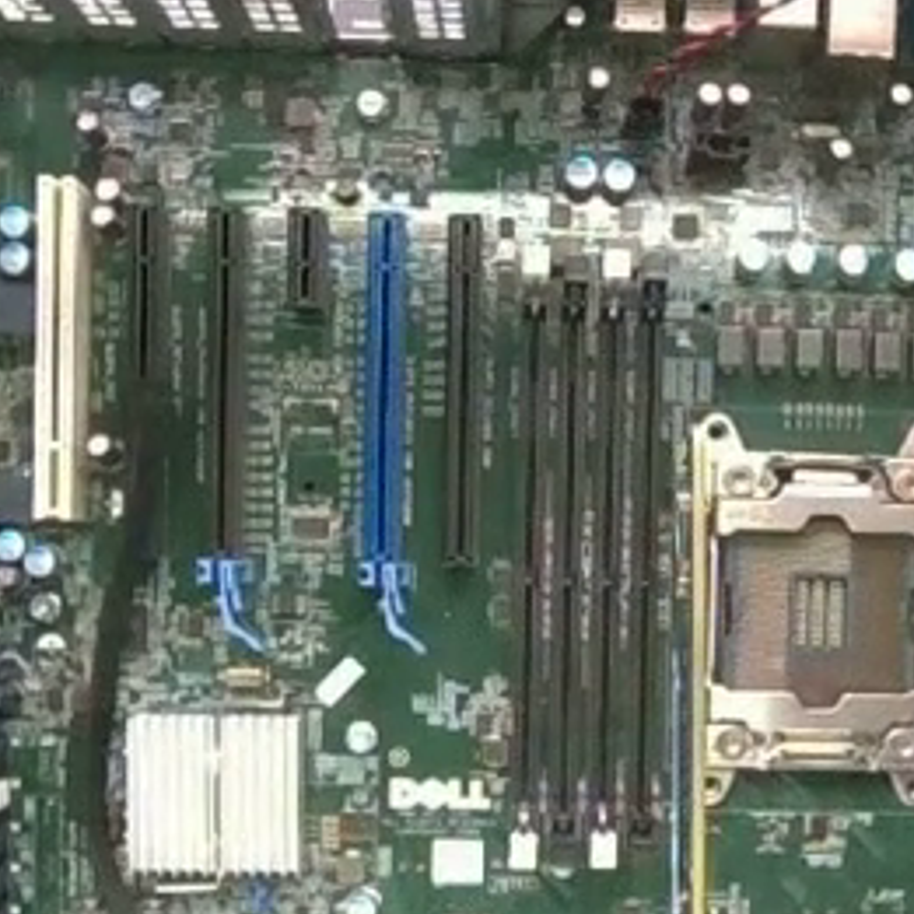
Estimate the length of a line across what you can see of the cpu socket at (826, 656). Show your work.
Physical size ~ 8.5 cm
Edge pixels: (825, 770), (830, 452)
Apparent size = sqrt((830 - 825)**2 + (770 - 452)**2) = 318 px
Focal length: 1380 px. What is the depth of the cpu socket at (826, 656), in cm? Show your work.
Depth = focal length * physical size / apparent size = 1380 * 8.5 / 318 = 36.9 cm
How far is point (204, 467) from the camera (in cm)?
36.0
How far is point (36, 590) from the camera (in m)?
0.360
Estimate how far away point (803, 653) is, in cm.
37.0
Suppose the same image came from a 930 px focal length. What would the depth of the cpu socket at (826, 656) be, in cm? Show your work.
Depth = focal length * physical size / apparent size = 930 * 8.5 / 318 = 24.9 cm
